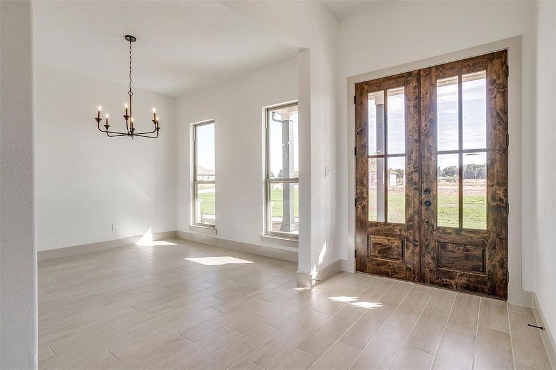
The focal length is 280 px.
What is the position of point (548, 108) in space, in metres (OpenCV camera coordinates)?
(1.96, -0.55, 2.04)

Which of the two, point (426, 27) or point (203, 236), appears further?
point (203, 236)

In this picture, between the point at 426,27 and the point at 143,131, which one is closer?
the point at 426,27

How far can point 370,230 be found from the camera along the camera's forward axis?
3.57 m

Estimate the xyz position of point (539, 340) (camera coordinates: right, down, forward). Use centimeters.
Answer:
(194, 115, 209)

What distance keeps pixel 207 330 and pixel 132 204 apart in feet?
13.8

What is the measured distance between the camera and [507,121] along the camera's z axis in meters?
2.71

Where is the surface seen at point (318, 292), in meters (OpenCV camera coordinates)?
(0.44, 1.17, 3.06)

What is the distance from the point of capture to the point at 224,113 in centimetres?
546

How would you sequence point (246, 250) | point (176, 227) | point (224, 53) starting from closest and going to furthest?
point (224, 53) < point (246, 250) < point (176, 227)

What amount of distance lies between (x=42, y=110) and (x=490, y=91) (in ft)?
20.2

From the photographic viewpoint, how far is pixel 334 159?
3721mm

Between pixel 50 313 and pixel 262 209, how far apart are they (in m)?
3.00

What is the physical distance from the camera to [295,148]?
4.64 metres

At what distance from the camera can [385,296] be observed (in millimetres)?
2916

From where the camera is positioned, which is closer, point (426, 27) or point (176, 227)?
point (426, 27)

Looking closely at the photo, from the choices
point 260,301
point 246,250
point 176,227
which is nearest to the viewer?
point 260,301

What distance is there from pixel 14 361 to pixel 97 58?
459cm

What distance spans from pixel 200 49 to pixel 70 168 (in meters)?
3.06

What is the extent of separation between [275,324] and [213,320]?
55 centimetres

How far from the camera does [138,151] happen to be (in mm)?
5801

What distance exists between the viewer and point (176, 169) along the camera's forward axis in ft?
21.4

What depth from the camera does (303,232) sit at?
3295mm
